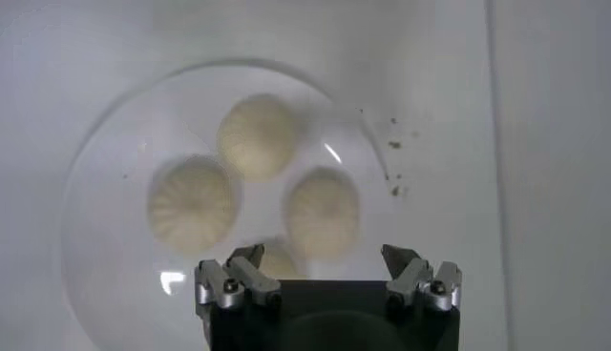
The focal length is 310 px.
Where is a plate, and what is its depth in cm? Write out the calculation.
Location: (128, 279)
Opposite edges: (62, 260), (369, 142)
Span in the image = √((369 − 62)² + (260 − 142)²) = 329 px
Physical span ≈ 31.9 cm
Distance = focal length × physical span / span in the image = 310 × 31.9 / 329 = 30.1 cm
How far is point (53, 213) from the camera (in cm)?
28.4
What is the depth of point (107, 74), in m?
0.303
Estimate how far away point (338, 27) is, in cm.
36.5
